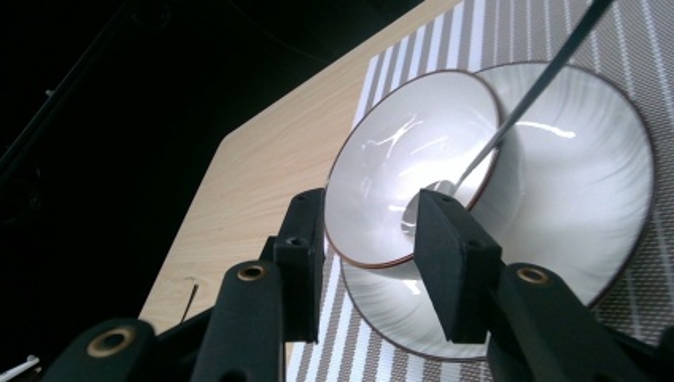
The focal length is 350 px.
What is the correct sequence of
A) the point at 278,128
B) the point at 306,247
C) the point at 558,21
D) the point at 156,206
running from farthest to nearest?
the point at 156,206, the point at 278,128, the point at 558,21, the point at 306,247

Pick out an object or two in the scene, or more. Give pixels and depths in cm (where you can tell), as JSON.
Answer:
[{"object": "bowl", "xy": [398, 150], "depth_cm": 22.2}, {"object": "spoon", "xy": [522, 109]}]

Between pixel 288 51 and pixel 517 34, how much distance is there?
4.807 ft

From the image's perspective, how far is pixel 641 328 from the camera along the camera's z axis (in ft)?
0.455

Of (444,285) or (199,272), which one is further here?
(199,272)

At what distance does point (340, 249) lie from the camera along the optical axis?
0.605ft

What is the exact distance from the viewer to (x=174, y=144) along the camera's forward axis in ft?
4.275

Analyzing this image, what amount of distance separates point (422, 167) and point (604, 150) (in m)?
0.092

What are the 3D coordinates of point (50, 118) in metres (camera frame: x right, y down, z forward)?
(-0.863, -0.218, 1.034)

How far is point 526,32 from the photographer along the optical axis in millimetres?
262

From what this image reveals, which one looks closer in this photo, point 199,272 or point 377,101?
point 377,101

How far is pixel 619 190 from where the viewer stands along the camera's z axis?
0.155 metres

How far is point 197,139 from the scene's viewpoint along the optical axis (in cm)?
137.0

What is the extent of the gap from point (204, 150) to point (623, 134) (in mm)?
1398

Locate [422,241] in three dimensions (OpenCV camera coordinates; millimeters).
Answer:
(26, 15, 106)

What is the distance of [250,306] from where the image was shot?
0.199 feet

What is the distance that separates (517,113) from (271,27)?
1577 mm

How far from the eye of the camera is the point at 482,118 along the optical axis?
15.9cm
